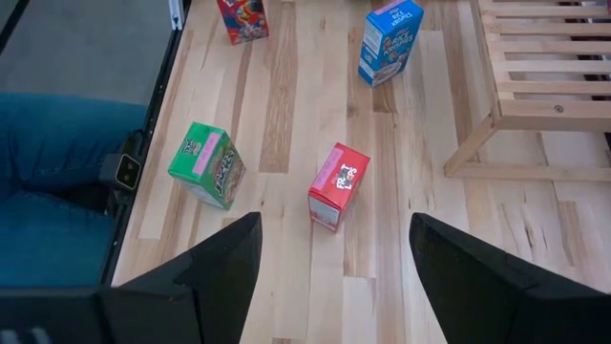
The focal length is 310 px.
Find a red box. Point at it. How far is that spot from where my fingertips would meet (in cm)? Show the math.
Where the fingertips would meet: pixel (338, 226), depth ~ 10.9 cm
Red box: pixel (334, 186), depth ~ 33.7 cm
Ahead = object depth - fingertip depth = 33.7 - 10.9 = 22.8 cm
Right of the fingertips ~ 1.8 cm
Down from the fingertips ~ -0.5 cm
Total distance = sqrt(ahead**2 + right**2 + down**2) = sqrt(22.8**2 + 1.8**2 + (-0.5)**2) = 22.9 cm
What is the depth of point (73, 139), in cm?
50.0
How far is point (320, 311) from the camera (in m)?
0.40
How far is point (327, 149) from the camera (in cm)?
49.3
